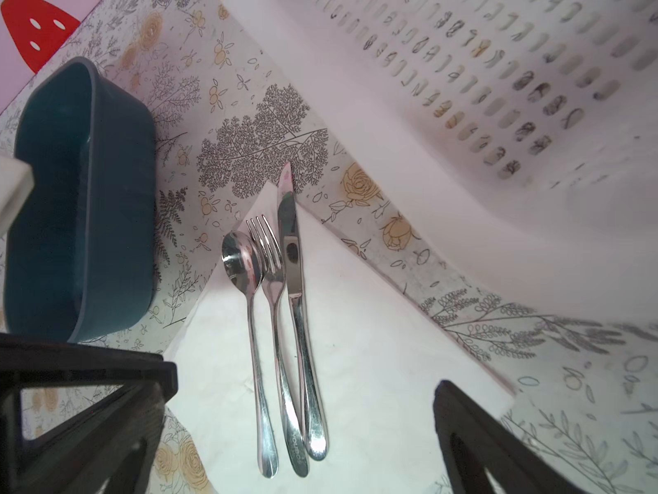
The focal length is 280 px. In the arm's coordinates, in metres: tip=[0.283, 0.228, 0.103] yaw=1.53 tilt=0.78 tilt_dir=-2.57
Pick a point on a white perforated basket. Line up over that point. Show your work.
White perforated basket: at (515, 114)
Where the gripper would land: (366, 347)
Error right in the picture ~ 0.084 m
Error up in the picture ~ 0.118 m
Picture right, in the arm's axes = (cos(yaw), sin(yaw)) = (cos(1.53), sin(1.53)) = (0.041, 0.999)
Picture up, in the arm's axes = (-sin(yaw), cos(yaw)) = (-0.999, 0.041)
Move = error right * picture right + error up * picture up = 0.084 * (0.041, 0.999) + 0.118 * (-0.999, 0.041) = (-0.114, 0.089) m
Target = tip + move = (0.283, 0.228) + (-0.114, 0.089) = (0.169, 0.317) m
Length of the move = sqrt((-0.114)**2 + 0.089**2) = 0.145 m
Lined up before moving (within 0.02 m)? 0.145 >= 0.02, so no
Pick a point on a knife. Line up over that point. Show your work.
Knife: at (313, 420)
Where the gripper would land: (366, 347)
Error right in the picture ~ -0.037 m
Error up in the picture ~ -0.047 m
Picture right, in the arm's axes = (cos(yaw), sin(yaw)) = (cos(1.53), sin(1.53)) = (0.041, 0.999)
Picture up, in the arm's axes = (-sin(yaw), cos(yaw)) = (-0.999, 0.041)
Move = error right * picture right + error up * picture up = -0.037 * (0.041, 0.999) + (-0.047) * (-0.999, 0.041) = (0.045, -0.039) m
Target = tip + move = (0.283, 0.228) + (0.045, -0.039) = (0.328, 0.189) m
Length of the move = sqrt(0.045**2 + (-0.039)**2) = 0.060 m
Lined up before moving (within 0.02 m)? 0.060 >= 0.02, so no
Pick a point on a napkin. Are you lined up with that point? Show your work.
Napkin: at (384, 355)
Where the gripper would land: (366, 347)
Error right in the picture ~ 0.010 m
Error up in the picture ~ -0.004 m
Picture right, in the arm's axes = (cos(yaw), sin(yaw)) = (cos(1.53), sin(1.53)) = (0.041, 0.999)
Picture up, in the arm's axes = (-sin(yaw), cos(yaw)) = (-0.999, 0.041)
Move = error right * picture right + error up * picture up = 0.010 * (0.041, 0.999) + (-0.004) * (-0.999, 0.041) = (0.004, 0.010) m
Target = tip + move = (0.283, 0.228) + (0.004, 0.010) = (0.287, 0.238) m
Length of the move = sqrt(0.004**2 + 0.010**2) = 0.011 m
Lined up (within 0.02 m)? 0.011 < 0.02, so yes
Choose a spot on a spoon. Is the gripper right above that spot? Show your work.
Spoon: at (239, 251)
Where the gripper would land: (366, 347)
Error right in the picture ~ -0.092 m
Error up in the picture ~ 0.059 m
Picture right, in the arm's axes = (cos(yaw), sin(yaw)) = (cos(1.53), sin(1.53)) = (0.041, 0.999)
Picture up, in the arm's axes = (-sin(yaw), cos(yaw)) = (-0.999, 0.041)
Move = error right * picture right + error up * picture up = -0.092 * (0.041, 0.999) + 0.059 * (-0.999, 0.041) = (-0.063, -0.089) m
Target = tip + move = (0.283, 0.228) + (-0.063, -0.089) = (0.220, 0.139) m
Length of the move = sqrt((-0.063)**2 + (-0.089)**2) = 0.109 m
Lined up (within 0.02 m)? 0.109 >= 0.02, so no
